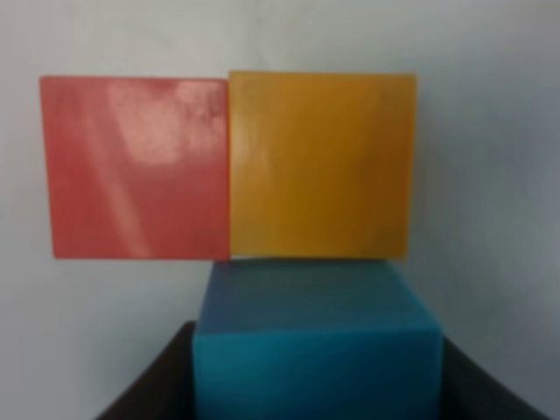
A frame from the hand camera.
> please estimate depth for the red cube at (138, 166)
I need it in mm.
123 mm
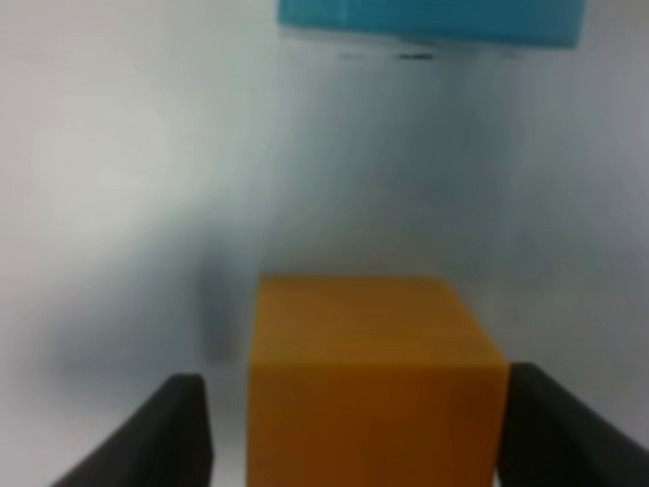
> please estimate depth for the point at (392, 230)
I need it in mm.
127 mm
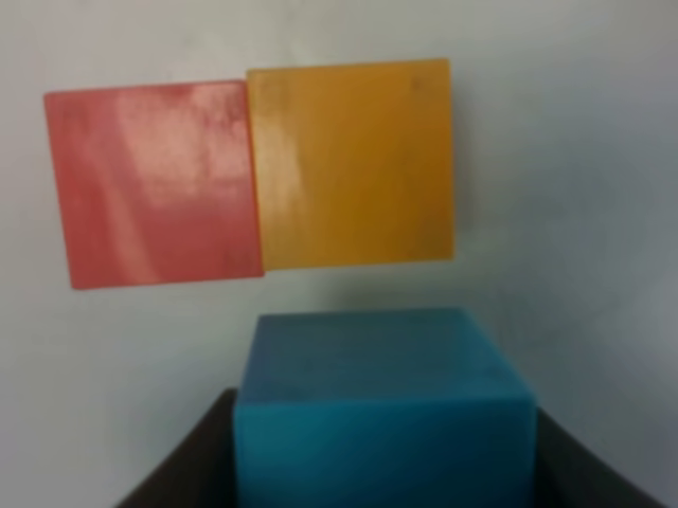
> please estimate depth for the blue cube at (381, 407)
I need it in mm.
103 mm
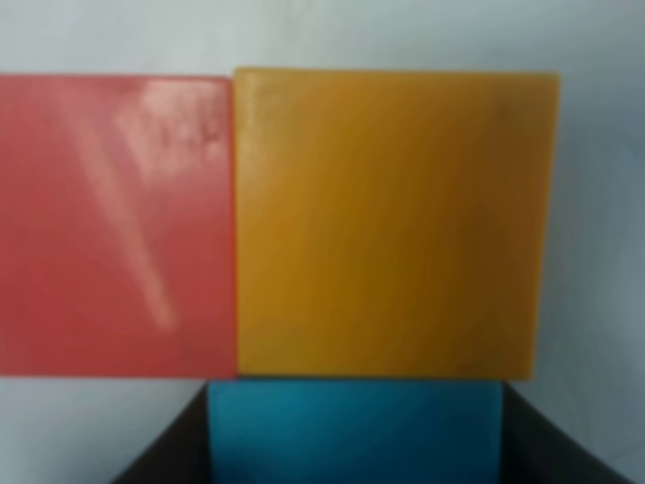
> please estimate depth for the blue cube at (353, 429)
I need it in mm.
91 mm
